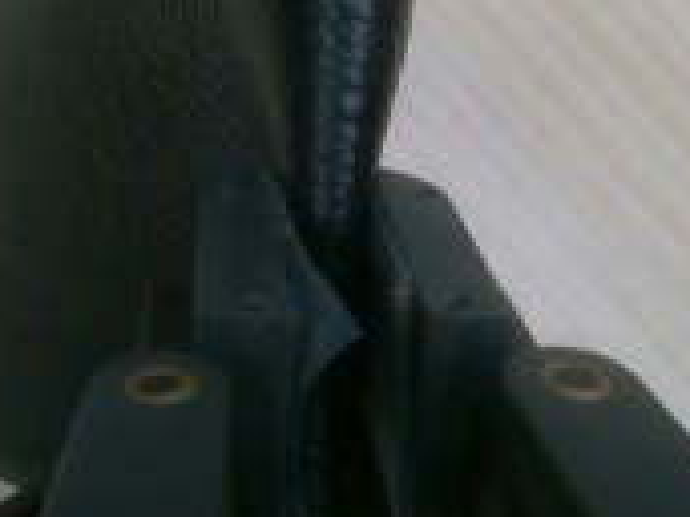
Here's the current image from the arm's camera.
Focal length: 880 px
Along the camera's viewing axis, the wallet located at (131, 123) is 0.132 m out.
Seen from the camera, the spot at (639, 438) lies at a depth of 0.068 m.
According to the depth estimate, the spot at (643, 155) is 0.236 m from the camera.
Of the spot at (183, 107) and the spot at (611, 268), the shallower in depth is the spot at (183, 107).
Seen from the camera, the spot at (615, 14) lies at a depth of 0.237 m.
